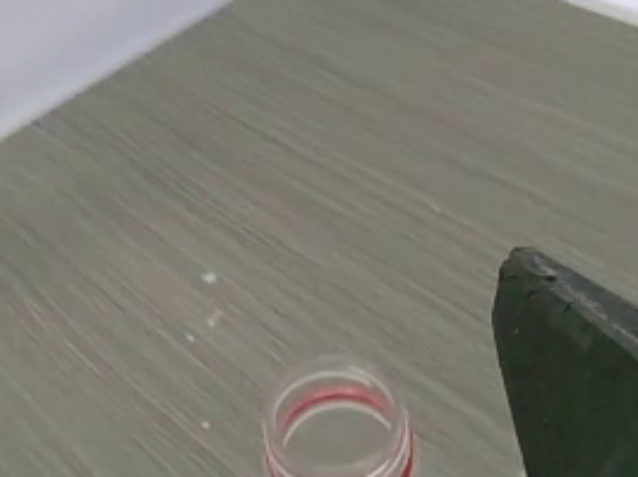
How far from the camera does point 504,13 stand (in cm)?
69.1

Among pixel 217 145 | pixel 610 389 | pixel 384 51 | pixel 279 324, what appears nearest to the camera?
pixel 610 389

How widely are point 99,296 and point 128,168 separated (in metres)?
0.111

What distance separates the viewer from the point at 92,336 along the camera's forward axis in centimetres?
51.2

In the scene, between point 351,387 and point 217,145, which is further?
point 217,145

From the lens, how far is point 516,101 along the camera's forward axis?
24.31 inches

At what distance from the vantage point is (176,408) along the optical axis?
474 millimetres

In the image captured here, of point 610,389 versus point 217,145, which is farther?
point 217,145

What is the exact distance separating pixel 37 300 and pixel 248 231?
0.129 meters

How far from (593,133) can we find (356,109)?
0.493ft

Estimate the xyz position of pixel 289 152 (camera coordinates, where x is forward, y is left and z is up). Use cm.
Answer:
(60.6, 2.0, 5.6)

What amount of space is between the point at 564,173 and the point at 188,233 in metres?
0.225

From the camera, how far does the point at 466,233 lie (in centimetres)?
53.9

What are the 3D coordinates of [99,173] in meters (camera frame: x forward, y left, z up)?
(0.610, 0.145, 0.043)

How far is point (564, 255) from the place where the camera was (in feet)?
1.707

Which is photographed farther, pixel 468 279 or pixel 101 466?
pixel 468 279

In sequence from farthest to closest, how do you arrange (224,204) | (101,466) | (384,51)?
(384,51), (224,204), (101,466)

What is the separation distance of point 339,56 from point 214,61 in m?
0.093

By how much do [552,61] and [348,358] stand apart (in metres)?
0.279

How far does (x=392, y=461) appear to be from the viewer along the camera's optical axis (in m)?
0.197

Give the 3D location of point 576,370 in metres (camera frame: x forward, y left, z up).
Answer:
(0.118, -0.031, -0.016)

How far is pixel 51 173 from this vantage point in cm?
61.5

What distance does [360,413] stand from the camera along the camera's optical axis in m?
0.202
